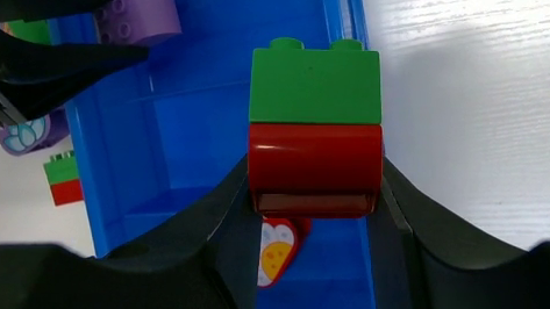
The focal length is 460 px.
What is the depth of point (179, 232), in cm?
8.2
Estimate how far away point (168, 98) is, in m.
0.37
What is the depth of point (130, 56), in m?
0.28
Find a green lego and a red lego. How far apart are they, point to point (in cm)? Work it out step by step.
Green lego: pixel (323, 87), depth ≈ 11.0 cm
Red lego: pixel (308, 170), depth ≈ 10.8 cm
Offset across the image ≈ 2.0 cm
Depth offset = 11.0 - 10.8 = 0.2 cm
Total distance = sqrt(offset across the image^2 + depth offset^2) = sqrt(2.0^2 + 0.2^2) = 2.0 cm
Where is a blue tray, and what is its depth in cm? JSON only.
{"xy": [161, 128], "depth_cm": 37.8}
